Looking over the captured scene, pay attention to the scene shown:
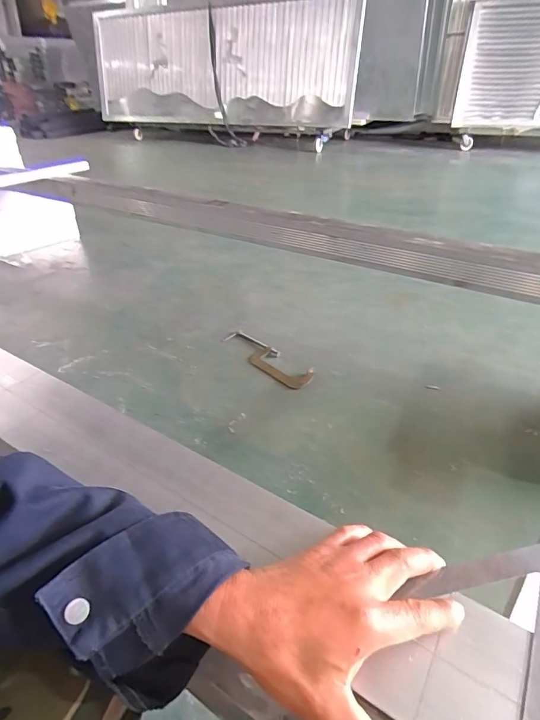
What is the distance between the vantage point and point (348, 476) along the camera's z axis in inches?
41.38

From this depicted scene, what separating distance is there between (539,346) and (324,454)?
2.967ft

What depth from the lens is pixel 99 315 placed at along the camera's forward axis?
1846 millimetres

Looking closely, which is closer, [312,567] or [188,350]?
[312,567]

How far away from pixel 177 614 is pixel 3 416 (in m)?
0.353

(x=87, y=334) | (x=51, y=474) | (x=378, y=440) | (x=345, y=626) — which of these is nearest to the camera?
(x=345, y=626)

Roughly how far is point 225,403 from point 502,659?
1040mm

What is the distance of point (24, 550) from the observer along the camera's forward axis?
28.2 centimetres

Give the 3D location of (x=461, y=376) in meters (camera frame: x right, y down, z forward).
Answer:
(0.631, 0.054, 1.386)

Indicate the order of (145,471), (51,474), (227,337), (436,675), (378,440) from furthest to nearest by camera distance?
(227,337) > (378,440) > (145,471) > (51,474) > (436,675)

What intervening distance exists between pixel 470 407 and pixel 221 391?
0.758 m

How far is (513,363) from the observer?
142.2 cm

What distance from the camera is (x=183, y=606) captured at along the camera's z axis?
0.262 m

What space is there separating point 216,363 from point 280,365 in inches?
8.63

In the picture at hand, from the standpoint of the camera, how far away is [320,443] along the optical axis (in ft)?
3.744

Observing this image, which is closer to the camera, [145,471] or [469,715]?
[469,715]

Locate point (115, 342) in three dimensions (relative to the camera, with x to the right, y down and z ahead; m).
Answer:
(-0.600, -0.068, 1.631)

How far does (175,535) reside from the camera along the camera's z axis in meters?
0.291

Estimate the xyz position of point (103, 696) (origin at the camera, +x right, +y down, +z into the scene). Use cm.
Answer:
(-13.3, 27.0, 33.7)

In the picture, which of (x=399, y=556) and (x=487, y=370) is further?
(x=487, y=370)

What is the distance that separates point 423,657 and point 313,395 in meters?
1.008

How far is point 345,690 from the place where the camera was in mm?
250

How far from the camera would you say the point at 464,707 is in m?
0.265
